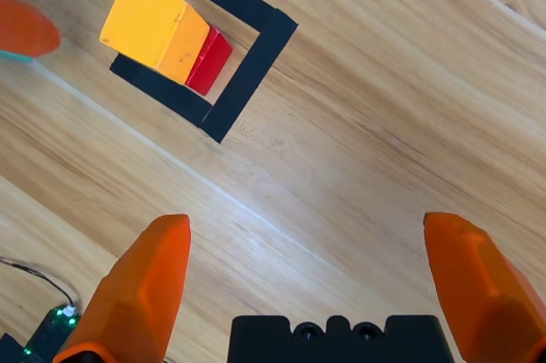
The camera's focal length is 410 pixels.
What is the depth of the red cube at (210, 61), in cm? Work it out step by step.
Actual size ≈ 4.1 cm
Opposite edges: (197, 91), (223, 36)
Size in the image = √((223 - 197)² + (91 - 36)²) = 61 px
Depth = focal length · actual size / size in the image = 410 · 4.1 / 61 = 27.6 cm
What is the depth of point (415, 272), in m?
0.30
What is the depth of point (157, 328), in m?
0.11
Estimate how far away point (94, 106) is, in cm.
30.7
